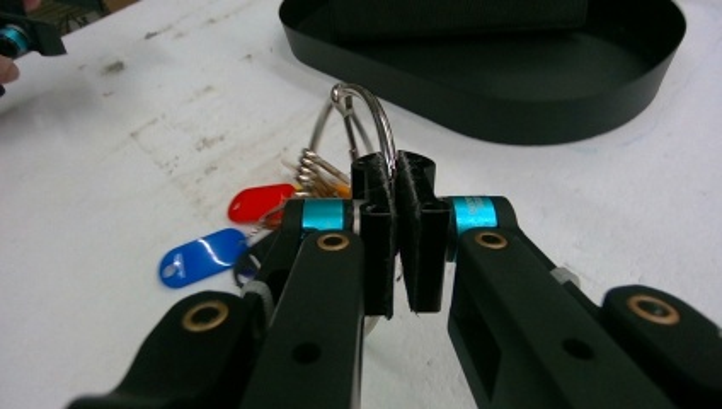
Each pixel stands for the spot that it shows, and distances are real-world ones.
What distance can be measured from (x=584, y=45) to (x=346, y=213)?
0.807 ft

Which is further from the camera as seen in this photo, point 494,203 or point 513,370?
point 494,203

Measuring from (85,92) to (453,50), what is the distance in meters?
0.34

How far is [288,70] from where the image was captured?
0.30 meters

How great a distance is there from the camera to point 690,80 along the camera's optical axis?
210 mm

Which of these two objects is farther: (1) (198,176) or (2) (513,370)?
(1) (198,176)

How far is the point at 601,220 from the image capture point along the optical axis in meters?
0.16

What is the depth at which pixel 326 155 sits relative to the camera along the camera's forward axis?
227 mm

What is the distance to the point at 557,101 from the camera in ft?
0.58

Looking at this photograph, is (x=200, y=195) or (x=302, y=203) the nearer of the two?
(x=302, y=203)

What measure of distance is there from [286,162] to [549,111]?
0.15m

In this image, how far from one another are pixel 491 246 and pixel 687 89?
0.711 ft

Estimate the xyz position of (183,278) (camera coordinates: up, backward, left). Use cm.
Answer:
(-3.8, -18.6, 9.0)

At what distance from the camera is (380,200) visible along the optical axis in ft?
0.31

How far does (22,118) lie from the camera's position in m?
0.34

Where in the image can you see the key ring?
(375,116)

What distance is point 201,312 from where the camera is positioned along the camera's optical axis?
2.33 inches

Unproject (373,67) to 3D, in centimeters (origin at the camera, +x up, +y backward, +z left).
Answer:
(8.8, -23.7, -0.8)
